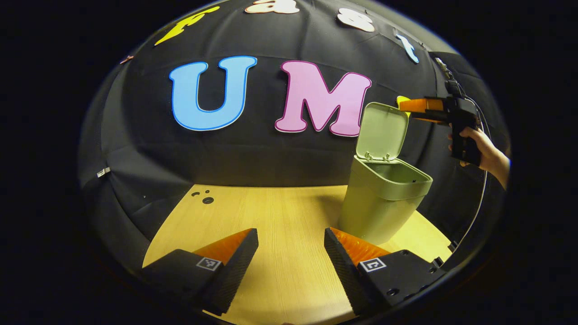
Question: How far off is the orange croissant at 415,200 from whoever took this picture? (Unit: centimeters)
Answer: not in frame

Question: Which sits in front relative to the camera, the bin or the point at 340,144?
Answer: the bin

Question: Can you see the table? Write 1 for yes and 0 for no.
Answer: 1

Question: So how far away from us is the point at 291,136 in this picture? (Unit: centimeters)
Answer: 51.6 cm

